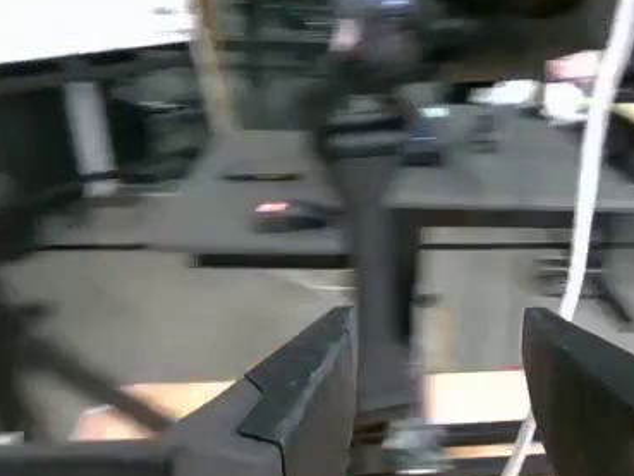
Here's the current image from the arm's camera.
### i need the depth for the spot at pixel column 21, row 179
around 269 cm

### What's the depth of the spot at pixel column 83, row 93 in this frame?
around 295 cm

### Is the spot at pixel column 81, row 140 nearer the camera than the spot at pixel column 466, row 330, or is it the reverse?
the spot at pixel column 466, row 330

